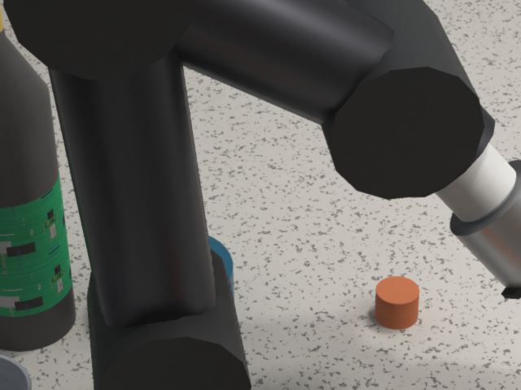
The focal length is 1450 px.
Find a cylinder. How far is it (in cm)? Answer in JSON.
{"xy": [396, 302], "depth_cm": 125.6}
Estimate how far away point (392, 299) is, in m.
1.260
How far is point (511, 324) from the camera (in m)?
1.275
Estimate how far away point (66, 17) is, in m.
0.832
